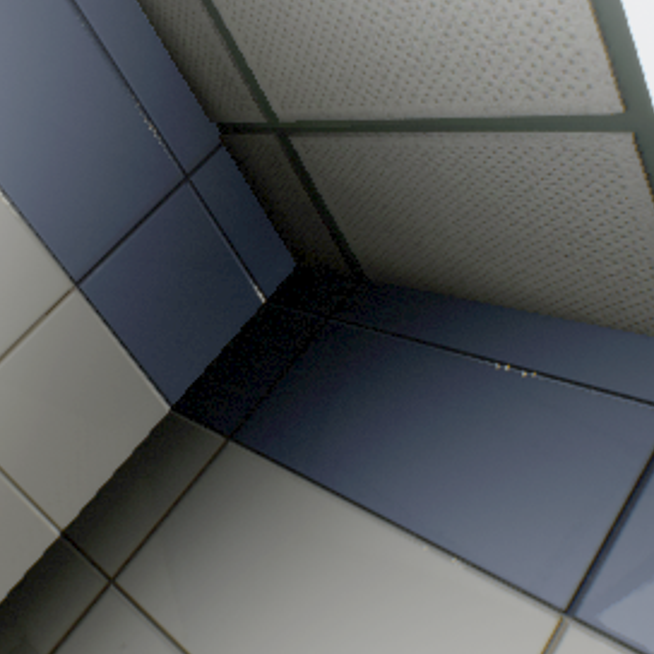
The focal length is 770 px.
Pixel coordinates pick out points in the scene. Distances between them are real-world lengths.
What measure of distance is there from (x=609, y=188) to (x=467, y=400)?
2.07 feet

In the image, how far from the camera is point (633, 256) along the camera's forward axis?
1.80 m

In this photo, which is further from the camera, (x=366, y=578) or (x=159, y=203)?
(x=159, y=203)

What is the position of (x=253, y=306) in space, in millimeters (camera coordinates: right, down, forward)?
(-265, -78, 2666)

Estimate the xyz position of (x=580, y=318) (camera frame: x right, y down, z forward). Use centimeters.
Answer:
(60, -4, 208)

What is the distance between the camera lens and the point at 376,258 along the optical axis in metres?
2.42

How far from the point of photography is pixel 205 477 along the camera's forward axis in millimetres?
2223

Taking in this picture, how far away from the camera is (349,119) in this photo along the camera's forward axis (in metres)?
1.98

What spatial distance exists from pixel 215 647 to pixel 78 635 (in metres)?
0.42

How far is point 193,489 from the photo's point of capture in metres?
2.21

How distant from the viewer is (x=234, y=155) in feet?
8.03

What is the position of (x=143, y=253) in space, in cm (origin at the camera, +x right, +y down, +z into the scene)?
(-57, -23, 230)

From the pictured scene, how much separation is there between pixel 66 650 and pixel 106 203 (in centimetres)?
119

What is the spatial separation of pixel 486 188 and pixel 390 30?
0.45 m

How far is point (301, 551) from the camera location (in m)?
1.93

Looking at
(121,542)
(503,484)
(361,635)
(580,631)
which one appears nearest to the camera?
(580,631)

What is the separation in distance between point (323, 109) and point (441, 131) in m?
0.33

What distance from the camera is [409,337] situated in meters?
2.29

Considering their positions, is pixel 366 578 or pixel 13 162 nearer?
pixel 366 578

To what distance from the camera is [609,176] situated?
1664 millimetres

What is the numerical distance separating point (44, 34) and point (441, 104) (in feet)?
3.51

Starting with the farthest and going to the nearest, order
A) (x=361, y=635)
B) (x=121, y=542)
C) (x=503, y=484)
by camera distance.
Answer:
(x=121, y=542) > (x=503, y=484) > (x=361, y=635)

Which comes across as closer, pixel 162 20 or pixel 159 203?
pixel 162 20
